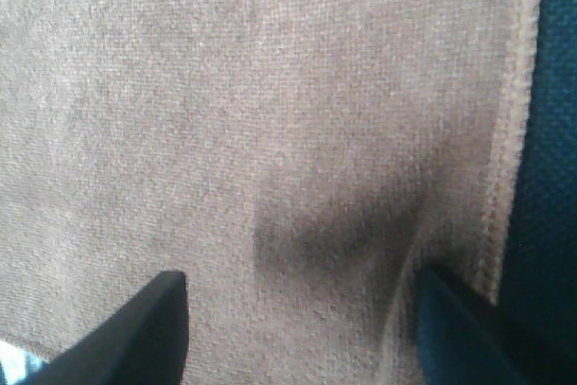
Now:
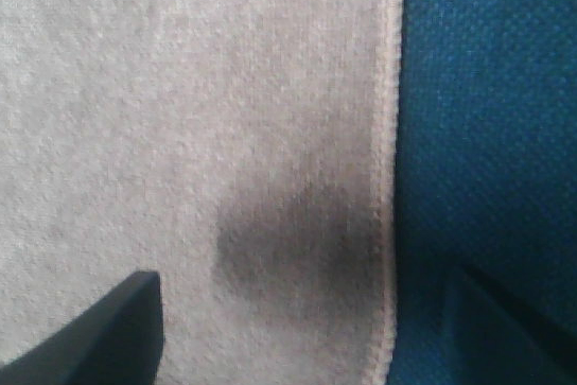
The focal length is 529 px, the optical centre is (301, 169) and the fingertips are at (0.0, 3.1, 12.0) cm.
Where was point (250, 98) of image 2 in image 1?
[356, 104]
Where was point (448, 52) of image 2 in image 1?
out of view
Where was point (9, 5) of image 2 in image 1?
[110, 17]
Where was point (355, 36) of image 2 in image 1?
[480, 29]
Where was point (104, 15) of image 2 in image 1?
[204, 23]
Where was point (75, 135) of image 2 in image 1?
[176, 145]
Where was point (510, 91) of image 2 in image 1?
out of view
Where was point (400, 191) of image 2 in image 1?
[522, 206]
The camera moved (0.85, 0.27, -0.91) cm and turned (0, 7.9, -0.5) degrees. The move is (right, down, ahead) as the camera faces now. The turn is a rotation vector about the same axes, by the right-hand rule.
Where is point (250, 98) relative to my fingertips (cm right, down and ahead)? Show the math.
Match in image 1: (356, 104)
Lens distortion: small
Without the rotation = (356, 104) rotated by (0, -7.9, 0.5) degrees = (283, 104)
Parallax in x = 283 - 250 = 33 px
Pixels from centre = 283 - 301 = -18 px
Depth = (focal length × move right - pixels from centre × move ahead) / parallax = (529 × 0.85 - (-18) × (-0.91)) / 33 = (449.65 - 16.38) / 33 = 433.27 / 33 = 13.1 cm
Right of the camera = (x - centre x) × depth / focal length = (250 - 301) × 13.1 / 529 = -1.3 cm
Down from the camera = (y - centre y) × depth / focal length = (98 - 169) × 13.1 / 529 = -1.8 cm
Offset = (right, down, depth) - fingertips = (-1.3, -1.8, 13.1) - (0.0, 3.1, 12.0) = (-1.3, -4.9, 1.1) cm
If I closed now, would that point be between the fingertips? no
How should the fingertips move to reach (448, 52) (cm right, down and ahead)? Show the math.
Match in image 1: out of view, so can't triangulate
Depth ≈ 11.3 cm
Right of the camera = (x - centre x) × depth / focal length = (448 - 301) × 11.3 / 529 = 3.1 cm
Down from the camera = (y - centre y) × depth / focal length = (52 - 169) × 11.3 / 529 = -2.5 cm
Offset = (right, down, depth) - fingertips = (3.1, -2.5, 11.3) - (0.0, 3.1, 12.0) = (3.1, -5.6, -0.7) cm
If I closed now, would that point be between the fingertips? no
